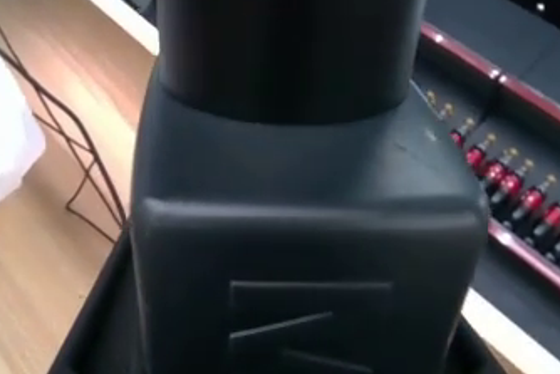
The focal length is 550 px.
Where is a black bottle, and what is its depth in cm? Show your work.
Location: (311, 205)
Endpoints: (133, 209), (487, 212)
Span in the image = √((487 - 133)² + (212 - 209)²) = 354 px
Actual span ≈ 3.7 cm
Distance = focal length · actual span / span in the image = 550 · 3.7 / 354 = 5.7 cm
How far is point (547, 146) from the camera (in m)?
1.774
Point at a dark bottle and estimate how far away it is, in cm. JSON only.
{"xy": [545, 230], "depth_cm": 170.1}
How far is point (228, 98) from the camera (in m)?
0.064
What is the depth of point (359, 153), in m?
0.062
